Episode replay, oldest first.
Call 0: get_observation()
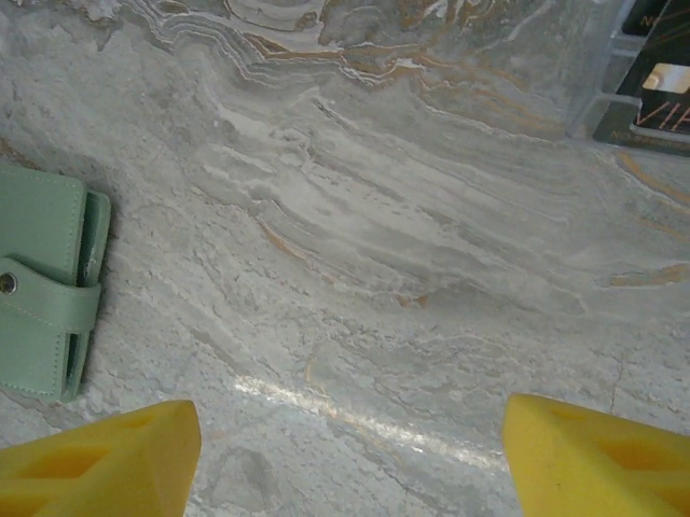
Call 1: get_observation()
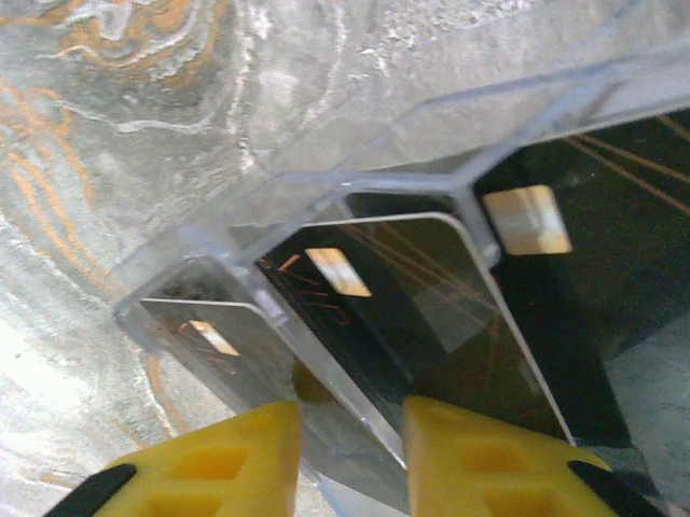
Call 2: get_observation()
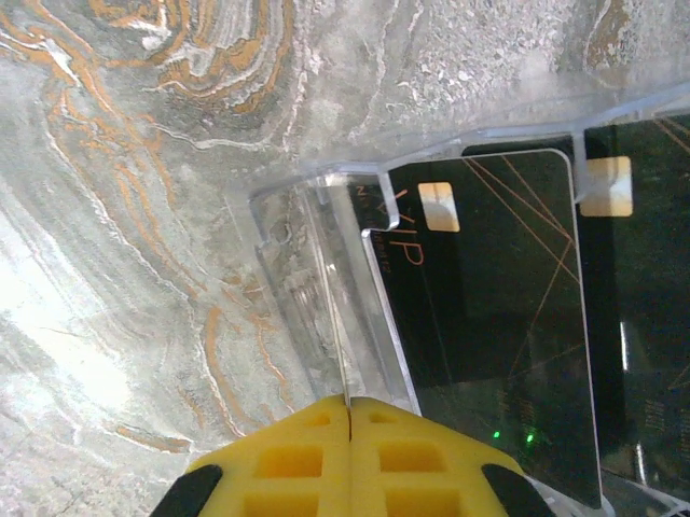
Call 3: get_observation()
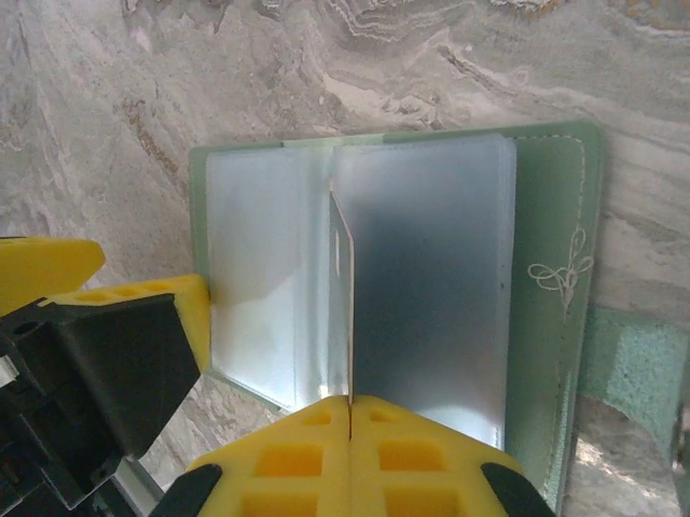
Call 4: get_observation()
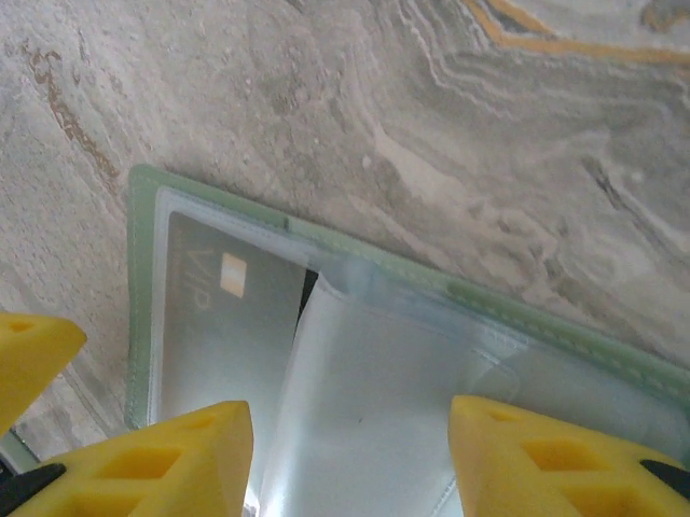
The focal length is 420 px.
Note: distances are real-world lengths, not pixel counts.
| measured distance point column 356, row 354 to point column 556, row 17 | 7.9 centimetres |
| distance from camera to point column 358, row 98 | 9.6 centimetres |
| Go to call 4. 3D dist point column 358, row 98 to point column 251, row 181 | 3.9 centimetres |
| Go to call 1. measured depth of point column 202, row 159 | 10.3 centimetres |
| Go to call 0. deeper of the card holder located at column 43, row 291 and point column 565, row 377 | The card holder located at column 43, row 291 |
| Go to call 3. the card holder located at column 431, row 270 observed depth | 11.0 centimetres |
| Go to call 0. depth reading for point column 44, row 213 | 18.5 centimetres |
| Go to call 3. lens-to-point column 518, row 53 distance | 10.3 centimetres |
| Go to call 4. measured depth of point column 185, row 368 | 13.7 centimetres |
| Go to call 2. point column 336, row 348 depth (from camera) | 14.7 centimetres |
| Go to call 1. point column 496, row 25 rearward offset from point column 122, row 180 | 2.4 centimetres |
